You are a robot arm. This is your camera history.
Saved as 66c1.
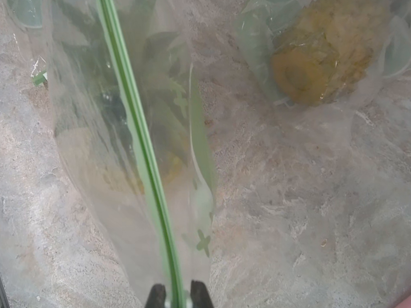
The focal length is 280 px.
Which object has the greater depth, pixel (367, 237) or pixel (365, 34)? Pixel (367, 237).
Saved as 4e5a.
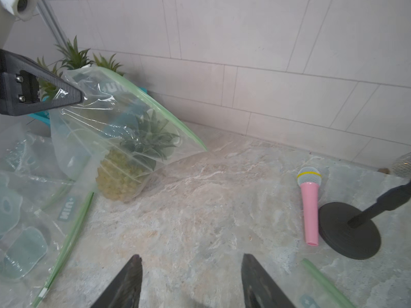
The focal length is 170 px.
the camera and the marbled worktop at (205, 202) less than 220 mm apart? No.
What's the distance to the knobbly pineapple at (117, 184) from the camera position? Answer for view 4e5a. 383 mm.
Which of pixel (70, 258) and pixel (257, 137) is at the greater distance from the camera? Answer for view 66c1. Pixel (257, 137).
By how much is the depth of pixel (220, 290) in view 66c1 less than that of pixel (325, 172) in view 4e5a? 126 mm.
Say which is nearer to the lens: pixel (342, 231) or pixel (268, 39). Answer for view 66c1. Pixel (268, 39).
